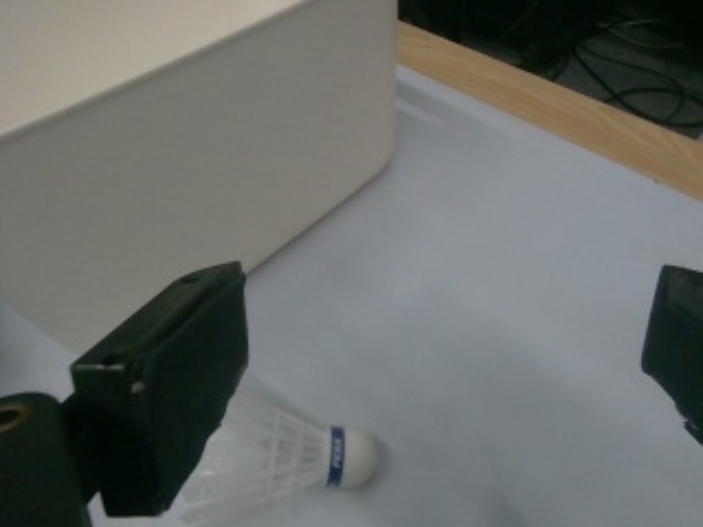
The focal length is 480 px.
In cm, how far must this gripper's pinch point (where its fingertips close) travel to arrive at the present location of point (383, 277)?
18.4

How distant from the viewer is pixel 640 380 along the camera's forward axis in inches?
9.40

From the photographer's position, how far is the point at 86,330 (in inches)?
9.46

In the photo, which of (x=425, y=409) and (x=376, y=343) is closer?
(x=425, y=409)

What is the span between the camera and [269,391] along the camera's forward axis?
0.258 meters

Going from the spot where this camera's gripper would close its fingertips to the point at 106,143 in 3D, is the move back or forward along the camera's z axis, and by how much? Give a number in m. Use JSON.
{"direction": "forward", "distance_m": 0.075}

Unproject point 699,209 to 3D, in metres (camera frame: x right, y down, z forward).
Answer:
(0.239, -0.037, 0.305)

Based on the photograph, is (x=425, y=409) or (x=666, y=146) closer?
(x=425, y=409)

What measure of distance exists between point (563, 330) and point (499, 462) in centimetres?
8.5

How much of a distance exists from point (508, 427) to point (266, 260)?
17.5 cm

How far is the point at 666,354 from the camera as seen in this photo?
0.079 metres

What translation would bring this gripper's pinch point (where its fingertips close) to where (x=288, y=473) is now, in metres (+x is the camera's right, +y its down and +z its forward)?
(-0.045, 0.081, 0.090)

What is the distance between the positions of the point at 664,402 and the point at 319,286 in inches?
7.86

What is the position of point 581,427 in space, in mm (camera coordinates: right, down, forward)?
(115, 82, 229)

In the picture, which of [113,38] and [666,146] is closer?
[113,38]

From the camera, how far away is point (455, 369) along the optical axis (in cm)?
25.4

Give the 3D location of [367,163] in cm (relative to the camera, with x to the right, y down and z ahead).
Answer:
(1.2, -6.7, 32.1)

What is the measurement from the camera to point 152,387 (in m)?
0.065

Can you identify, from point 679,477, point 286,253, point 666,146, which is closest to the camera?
point 679,477

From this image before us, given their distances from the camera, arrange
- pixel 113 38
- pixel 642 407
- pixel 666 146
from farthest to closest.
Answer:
1. pixel 666 146
2. pixel 113 38
3. pixel 642 407

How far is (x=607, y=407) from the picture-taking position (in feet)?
0.765

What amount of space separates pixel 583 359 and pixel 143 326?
24.1 centimetres

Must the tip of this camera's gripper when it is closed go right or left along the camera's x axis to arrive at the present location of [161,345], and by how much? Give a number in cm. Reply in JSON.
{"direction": "left", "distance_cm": 4.5}

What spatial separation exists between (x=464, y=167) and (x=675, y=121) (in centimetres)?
133.6

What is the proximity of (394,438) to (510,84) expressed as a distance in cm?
36.0

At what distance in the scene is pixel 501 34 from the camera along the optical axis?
4.598ft

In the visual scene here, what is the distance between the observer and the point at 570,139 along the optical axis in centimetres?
39.3
